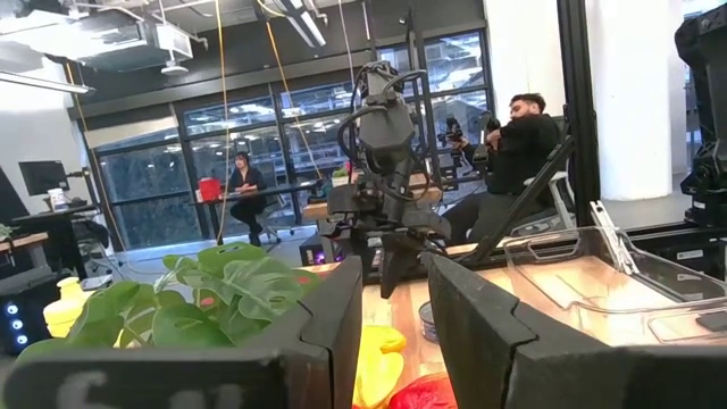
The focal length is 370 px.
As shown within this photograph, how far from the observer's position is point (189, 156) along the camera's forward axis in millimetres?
4508

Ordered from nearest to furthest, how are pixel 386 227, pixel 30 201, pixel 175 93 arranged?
pixel 386 227 < pixel 30 201 < pixel 175 93

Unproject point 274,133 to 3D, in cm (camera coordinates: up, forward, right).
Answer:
(89.1, 438.9, -109.2)

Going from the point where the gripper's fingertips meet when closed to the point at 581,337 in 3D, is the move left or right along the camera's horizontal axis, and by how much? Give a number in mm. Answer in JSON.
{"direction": "right", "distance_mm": 26}

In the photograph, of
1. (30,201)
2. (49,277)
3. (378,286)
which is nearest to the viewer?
(378,286)

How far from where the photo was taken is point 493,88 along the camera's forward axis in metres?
3.88

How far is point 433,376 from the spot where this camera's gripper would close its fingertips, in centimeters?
29.1

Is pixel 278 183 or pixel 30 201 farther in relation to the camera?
pixel 278 183

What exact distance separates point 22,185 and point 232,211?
1832 mm

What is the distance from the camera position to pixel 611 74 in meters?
3.42

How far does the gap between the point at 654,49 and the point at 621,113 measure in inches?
24.98

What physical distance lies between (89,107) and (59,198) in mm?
1612

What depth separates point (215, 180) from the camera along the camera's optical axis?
4.24 m

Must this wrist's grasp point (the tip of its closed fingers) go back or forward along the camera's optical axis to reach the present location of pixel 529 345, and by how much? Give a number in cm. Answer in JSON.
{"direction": "back", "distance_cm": 5.1}

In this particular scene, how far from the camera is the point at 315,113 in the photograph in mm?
4314

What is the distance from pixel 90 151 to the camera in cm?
459.4

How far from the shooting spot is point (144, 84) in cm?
444.4

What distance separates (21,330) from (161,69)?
10.089ft

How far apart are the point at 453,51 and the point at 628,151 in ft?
6.56

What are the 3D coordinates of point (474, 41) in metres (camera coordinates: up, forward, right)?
(1.791, 3.932, 1.164)

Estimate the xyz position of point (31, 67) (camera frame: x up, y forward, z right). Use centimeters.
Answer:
(149.9, 388.7, -356.8)

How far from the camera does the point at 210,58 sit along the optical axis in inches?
170.47

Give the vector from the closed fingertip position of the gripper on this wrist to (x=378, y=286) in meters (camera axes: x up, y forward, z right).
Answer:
(-0.141, 0.639, 0.016)

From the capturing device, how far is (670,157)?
3483 millimetres

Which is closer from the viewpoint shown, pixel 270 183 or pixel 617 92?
pixel 617 92

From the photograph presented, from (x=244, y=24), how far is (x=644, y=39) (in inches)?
161.68
